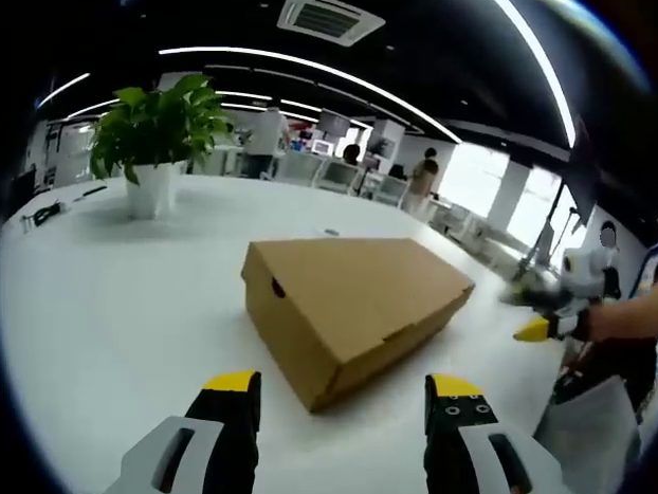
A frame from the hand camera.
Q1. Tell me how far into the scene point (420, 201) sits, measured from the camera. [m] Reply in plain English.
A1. 3.58 m.

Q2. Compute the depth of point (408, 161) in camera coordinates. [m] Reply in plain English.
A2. That's 5.95 m.

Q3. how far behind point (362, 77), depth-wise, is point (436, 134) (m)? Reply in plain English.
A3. Around 1.57 m, I think.

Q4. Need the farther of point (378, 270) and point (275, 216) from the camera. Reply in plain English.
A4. My answer is point (275, 216).

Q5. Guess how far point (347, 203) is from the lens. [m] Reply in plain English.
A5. Maybe 0.95 m.

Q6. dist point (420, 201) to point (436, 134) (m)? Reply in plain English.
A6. Estimated: 3.17 m.

